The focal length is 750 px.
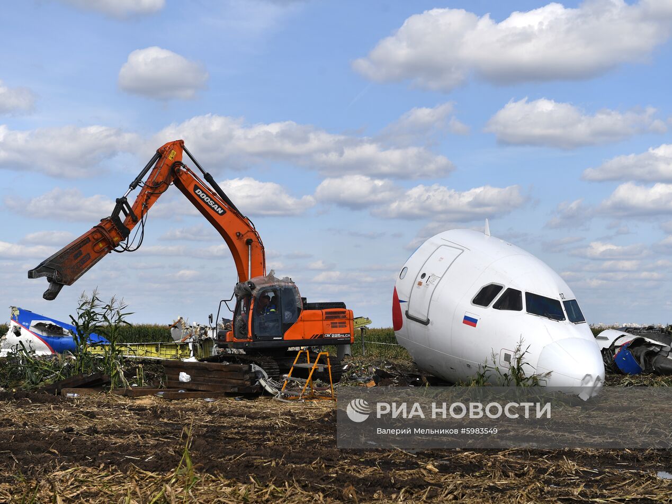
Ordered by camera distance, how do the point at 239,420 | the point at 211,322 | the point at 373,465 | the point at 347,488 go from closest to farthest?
the point at 347,488 < the point at 373,465 < the point at 239,420 < the point at 211,322

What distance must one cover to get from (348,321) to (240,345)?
3.08m

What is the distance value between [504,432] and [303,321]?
849 cm

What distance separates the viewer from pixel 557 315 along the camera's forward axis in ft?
46.6

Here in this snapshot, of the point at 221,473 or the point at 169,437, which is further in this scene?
the point at 169,437

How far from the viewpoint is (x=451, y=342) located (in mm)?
15193

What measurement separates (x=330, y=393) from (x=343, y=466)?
7894 mm

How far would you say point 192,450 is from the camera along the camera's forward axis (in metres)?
9.89

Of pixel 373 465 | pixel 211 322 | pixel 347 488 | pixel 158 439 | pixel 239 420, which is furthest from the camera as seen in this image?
pixel 211 322

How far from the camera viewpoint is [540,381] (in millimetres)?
13308

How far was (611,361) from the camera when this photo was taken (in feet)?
71.8

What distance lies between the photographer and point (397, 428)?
11921 mm

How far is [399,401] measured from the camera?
1455cm

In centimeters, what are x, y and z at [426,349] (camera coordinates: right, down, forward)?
(195, 212, 1631)

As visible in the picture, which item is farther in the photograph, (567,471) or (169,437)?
(169,437)

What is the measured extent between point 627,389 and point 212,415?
9.81 meters

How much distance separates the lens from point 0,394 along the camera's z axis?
16.7 metres

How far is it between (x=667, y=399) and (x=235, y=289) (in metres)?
10.7

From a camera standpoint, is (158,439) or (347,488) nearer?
(347,488)

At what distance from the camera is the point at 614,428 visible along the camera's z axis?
40.4 feet

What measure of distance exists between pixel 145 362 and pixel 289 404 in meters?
9.94

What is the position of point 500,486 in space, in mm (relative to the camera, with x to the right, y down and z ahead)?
(1782, 2549, 8154)

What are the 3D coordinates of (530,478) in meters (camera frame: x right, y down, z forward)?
(2.22, 2.59, 8.57)
